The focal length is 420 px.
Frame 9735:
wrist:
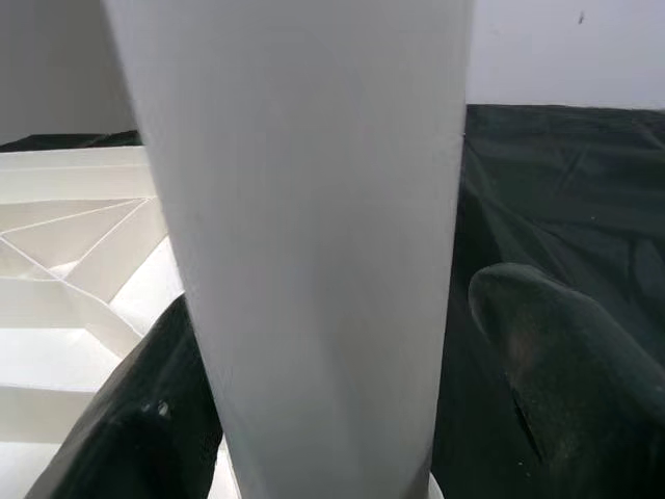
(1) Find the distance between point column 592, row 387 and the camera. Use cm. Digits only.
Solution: 6.1
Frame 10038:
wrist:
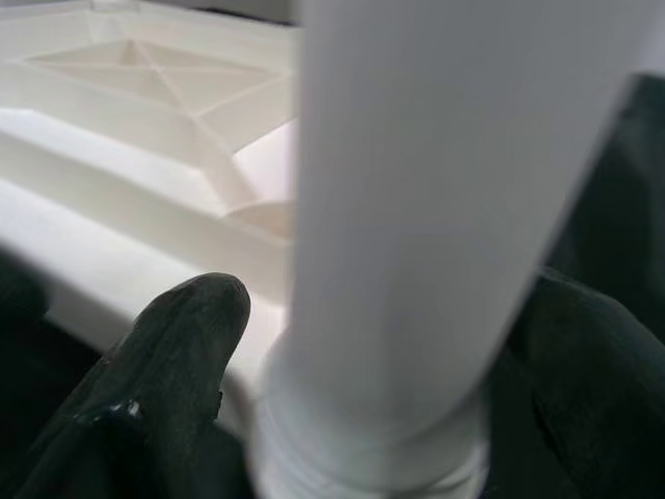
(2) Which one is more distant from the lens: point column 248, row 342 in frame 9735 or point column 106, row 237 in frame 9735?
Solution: point column 106, row 237 in frame 9735
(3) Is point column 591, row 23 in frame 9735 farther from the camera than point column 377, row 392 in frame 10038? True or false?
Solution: true
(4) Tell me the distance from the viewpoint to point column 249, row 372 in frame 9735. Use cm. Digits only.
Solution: 6.0
